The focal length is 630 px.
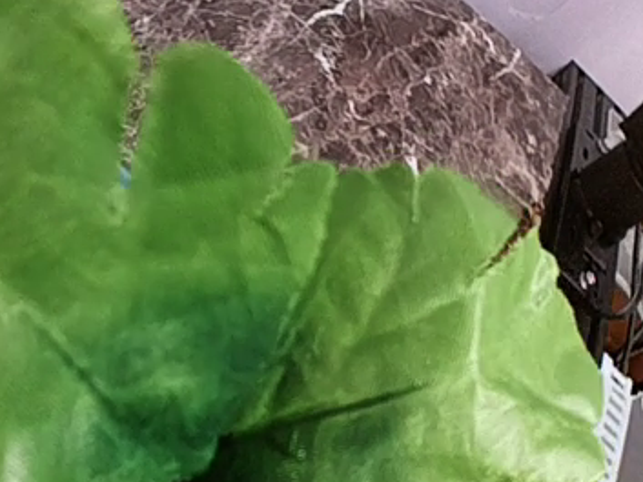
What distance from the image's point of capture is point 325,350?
0.072 metres

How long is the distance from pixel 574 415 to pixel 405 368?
2.9 centimetres

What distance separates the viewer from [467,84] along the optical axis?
0.489 meters

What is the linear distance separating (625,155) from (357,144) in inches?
8.49

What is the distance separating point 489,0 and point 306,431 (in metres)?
0.649

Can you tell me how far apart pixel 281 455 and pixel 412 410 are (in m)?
0.017

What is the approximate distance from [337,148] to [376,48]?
116 mm

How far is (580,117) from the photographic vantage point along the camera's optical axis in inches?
22.42

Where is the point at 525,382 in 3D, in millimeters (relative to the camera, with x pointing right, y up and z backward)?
(27, -18, -78)

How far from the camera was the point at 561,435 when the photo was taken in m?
0.077

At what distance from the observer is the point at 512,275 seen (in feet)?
0.266

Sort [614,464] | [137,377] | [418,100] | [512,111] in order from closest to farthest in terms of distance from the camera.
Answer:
[137,377] < [614,464] < [418,100] < [512,111]

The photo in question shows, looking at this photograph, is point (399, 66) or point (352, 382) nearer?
point (352, 382)

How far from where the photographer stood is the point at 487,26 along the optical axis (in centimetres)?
56.4

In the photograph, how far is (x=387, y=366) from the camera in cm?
7.3

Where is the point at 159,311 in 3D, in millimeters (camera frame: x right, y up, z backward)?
(-17, -7, -64)

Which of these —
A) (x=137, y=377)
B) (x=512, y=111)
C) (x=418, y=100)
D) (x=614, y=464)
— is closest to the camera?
(x=137, y=377)

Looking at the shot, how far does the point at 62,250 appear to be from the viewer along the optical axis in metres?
0.058

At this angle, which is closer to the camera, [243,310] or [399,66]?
[243,310]

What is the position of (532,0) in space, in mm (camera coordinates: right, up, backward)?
(231, 254, -612)

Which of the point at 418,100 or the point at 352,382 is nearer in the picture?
the point at 352,382

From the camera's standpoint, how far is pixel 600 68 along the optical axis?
2.076 ft
